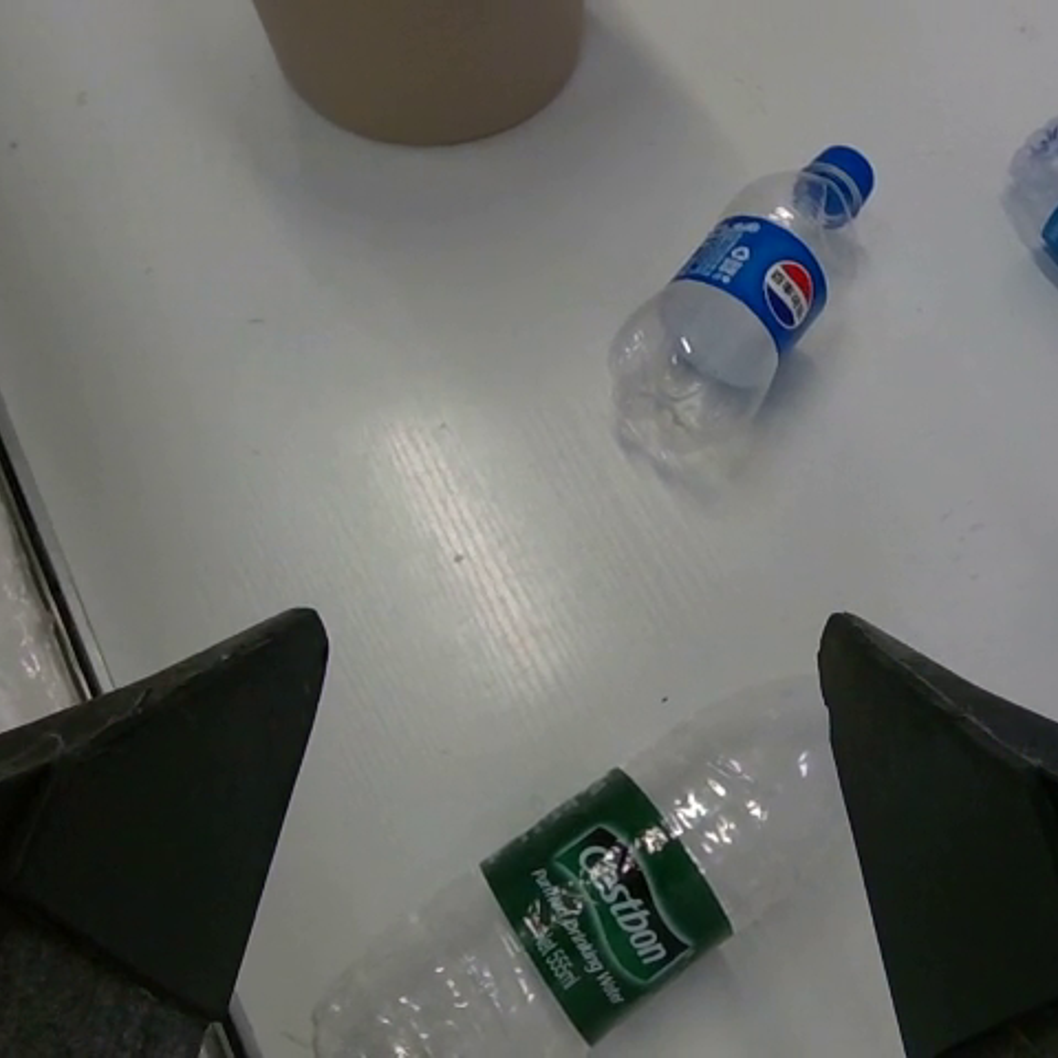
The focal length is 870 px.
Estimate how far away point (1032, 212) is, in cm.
41.8
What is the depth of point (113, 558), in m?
0.342
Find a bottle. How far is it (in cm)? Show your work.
Position in the image: (662, 860)
Edges: (535, 826), (651, 993)
Apparent span = √((651 − 535)² + (993 − 826)²) = 203 px
Physical span ≈ 5.8 cm
Depth = focal length × physical span ÷ apparent span = 870 × 5.8 ÷ 203 = 24.9 cm
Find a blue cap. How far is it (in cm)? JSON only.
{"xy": [843, 159], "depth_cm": 37.6}
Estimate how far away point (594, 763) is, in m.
0.321
